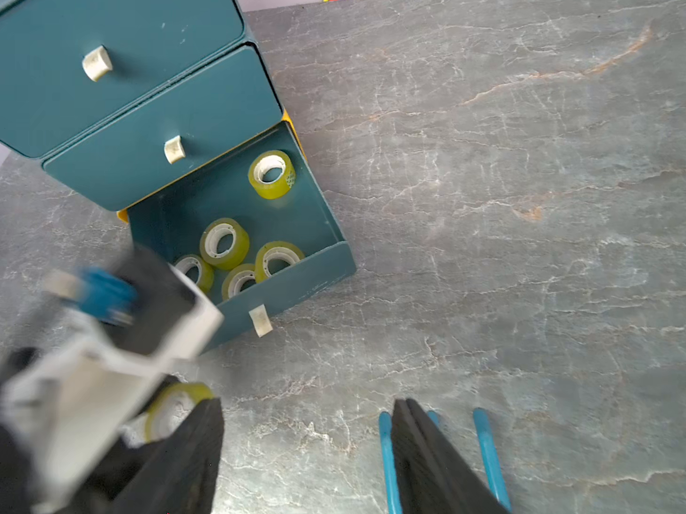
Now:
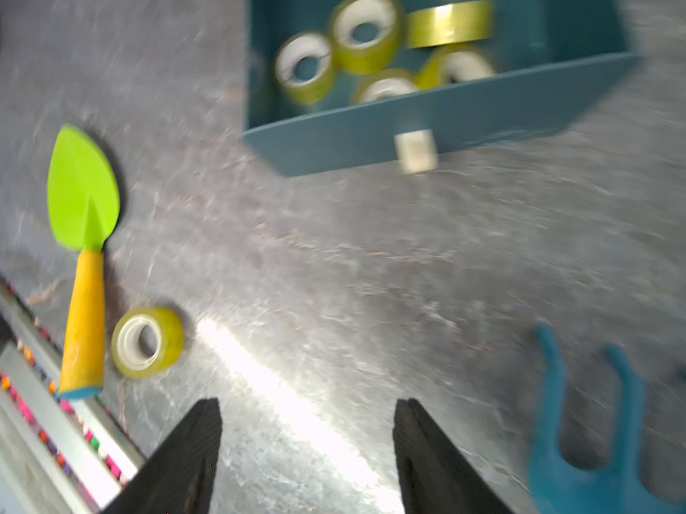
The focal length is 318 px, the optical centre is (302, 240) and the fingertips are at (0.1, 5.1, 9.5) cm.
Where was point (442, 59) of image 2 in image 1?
[264, 255]
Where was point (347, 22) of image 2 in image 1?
[210, 241]
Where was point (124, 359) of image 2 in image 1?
out of view
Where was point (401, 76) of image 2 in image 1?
[249, 268]
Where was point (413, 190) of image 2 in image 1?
[279, 339]
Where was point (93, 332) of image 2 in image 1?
out of view
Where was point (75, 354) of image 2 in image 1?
out of view
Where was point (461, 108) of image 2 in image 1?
[282, 285]
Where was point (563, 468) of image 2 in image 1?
out of view
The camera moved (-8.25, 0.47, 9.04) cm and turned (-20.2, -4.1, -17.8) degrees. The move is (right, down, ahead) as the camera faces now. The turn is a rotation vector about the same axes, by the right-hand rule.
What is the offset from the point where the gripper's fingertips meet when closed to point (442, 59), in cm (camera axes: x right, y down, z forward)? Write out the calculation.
In image 1: (264, 255)
Lens distortion: small
Without the rotation = (264, 255) rotated by (20.2, 4.1, 17.8) degrees = (301, 132)
Shift in x = 301 - 442 = -141 px
Pixels from centre = 301 - 302 = -1 px
Depth = (focal length * move right - pixels from centre * move ahead) / shift = (318 * (-8.25) - (-1) * 9.04) / (-141) = (-2623.5 - (-9.04)) / (-141) = -2614.46 / (-141) = 18.5 cm
Right of the camera ≈ 8.1 cm
Down from the camera ≈ -9.8 cm
Offset = (right, down, depth) - fingertips = (8.1, -9.8, 18.5) - (0.1, 5.1, 9.5) = (8.0, -14.9, 9.0) cm
Between the fingers? no
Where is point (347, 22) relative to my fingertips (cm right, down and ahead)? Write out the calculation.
In image 1: (210, 241)
Lens distortion: small
Without the rotation = (210, 241) rotated by (20.2, 4.1, 17.8) degrees = (250, 100)
Shift in x = 250 - 347 = -97 px
Pixels from centre = 250 - 302 = -52 px
Depth = (focal length * move right - pixels from centre * move ahead) / shift = (318 * (-8.25) - (-52) * 9.04) / (-97) = (-2623.5 - (-470.08)) / (-97) = -2153.42 / (-97) = 22.2 cm
Right of the camera ≈ 3.1 cm
Down from the camera ≈ -14.2 cm
Offset = (right, down, depth) - fingertips = (3.1, -14.2, 22.2) - (0.1, 5.1, 9.5) = (3.0, -19.3, 12.7) cm
Between the fingers? no
